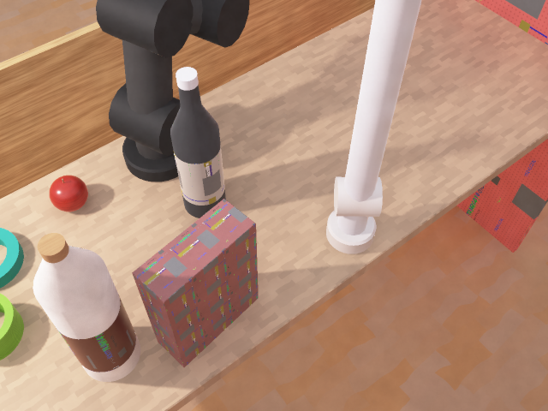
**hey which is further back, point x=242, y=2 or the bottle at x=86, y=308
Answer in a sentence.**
Point x=242, y=2 is deeper.

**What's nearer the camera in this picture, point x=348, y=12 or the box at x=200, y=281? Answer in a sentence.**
It's the box at x=200, y=281.

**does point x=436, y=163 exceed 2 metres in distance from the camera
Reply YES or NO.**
NO

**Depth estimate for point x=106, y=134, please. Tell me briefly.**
1.41 metres, roughly.

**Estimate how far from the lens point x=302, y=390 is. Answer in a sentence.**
It's about 1.55 metres away.

